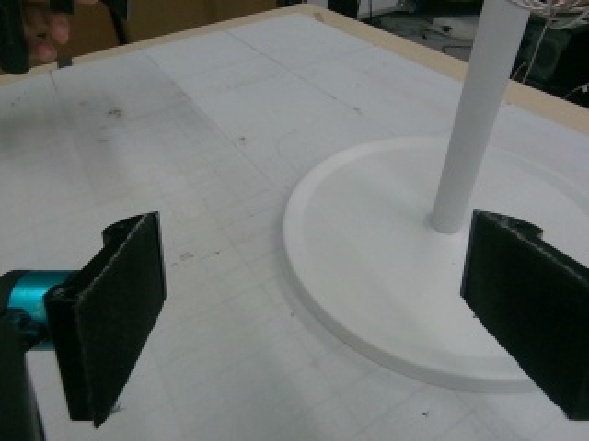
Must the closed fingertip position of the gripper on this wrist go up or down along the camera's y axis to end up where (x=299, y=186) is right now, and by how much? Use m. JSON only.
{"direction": "up", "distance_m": 0.031}

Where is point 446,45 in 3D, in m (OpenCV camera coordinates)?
(0.831, -0.968, 2.239)

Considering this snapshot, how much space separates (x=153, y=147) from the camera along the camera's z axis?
1.184 feet

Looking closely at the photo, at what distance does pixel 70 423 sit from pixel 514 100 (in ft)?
1.485

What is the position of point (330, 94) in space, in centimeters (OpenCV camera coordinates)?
(3.7, -13.3, 42.5)

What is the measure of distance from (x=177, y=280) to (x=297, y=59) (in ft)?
1.175

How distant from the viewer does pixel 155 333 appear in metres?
0.216

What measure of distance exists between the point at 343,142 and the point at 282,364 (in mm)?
214

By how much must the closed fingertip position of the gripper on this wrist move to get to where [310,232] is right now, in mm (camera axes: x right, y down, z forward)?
(7, 1, 144)

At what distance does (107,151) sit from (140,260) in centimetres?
31.4

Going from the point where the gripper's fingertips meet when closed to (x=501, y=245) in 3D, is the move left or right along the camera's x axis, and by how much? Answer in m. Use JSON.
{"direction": "right", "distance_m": 0.043}

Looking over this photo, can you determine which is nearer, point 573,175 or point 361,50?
point 573,175

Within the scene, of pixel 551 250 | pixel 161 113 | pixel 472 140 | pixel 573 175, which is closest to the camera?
pixel 551 250

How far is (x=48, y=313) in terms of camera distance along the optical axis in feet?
0.206

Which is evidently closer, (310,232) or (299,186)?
(310,232)

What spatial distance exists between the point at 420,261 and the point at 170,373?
0.492ft

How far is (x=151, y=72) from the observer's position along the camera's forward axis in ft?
1.618

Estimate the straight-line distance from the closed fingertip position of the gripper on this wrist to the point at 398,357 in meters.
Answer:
0.109

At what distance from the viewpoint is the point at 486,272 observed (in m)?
0.095

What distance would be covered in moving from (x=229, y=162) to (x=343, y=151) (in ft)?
0.314

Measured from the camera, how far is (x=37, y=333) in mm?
68

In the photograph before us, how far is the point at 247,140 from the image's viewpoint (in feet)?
1.191

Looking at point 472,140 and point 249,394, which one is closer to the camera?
point 249,394

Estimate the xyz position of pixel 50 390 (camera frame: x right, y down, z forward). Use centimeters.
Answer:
(-12.3, 8.6, 19.4)

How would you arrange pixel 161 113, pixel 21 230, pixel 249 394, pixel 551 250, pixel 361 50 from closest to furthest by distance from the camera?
pixel 551 250 → pixel 249 394 → pixel 21 230 → pixel 161 113 → pixel 361 50

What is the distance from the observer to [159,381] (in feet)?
0.645

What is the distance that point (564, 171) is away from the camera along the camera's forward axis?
31.1 cm
